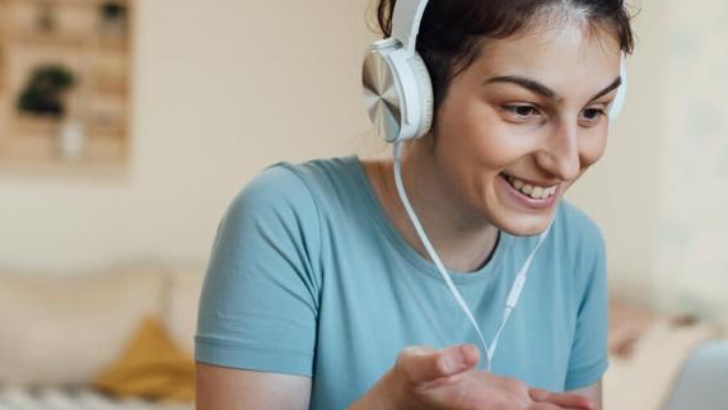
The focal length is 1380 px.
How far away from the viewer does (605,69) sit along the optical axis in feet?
3.81

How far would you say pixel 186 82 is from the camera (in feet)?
16.6

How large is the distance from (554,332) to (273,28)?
156 inches

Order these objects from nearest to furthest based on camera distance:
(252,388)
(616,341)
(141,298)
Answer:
(252,388)
(616,341)
(141,298)

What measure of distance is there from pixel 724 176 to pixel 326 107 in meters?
2.07

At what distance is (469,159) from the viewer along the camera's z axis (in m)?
1.17

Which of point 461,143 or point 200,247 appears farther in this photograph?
point 200,247

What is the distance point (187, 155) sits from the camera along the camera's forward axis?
5.05m

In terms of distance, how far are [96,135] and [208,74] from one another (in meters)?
0.48

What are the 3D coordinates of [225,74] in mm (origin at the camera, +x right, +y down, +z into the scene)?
(-512, -482, 5106)

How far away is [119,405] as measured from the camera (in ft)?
14.0

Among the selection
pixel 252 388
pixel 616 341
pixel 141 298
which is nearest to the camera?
pixel 252 388

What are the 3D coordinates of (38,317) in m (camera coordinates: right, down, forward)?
(-1.08, 0.37, 4.54)

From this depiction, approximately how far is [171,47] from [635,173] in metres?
1.93

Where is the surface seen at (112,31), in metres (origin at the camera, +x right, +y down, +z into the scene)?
(-0.90, -0.62, 4.93)

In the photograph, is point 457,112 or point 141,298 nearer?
point 457,112

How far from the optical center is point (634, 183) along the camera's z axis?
387 cm

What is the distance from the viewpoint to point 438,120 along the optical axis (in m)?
1.22

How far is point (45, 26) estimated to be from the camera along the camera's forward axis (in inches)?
190

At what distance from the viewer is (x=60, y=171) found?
4.87 metres

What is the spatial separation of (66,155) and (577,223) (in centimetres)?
369

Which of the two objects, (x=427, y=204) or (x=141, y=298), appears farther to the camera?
(x=141, y=298)

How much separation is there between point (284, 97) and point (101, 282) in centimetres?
103
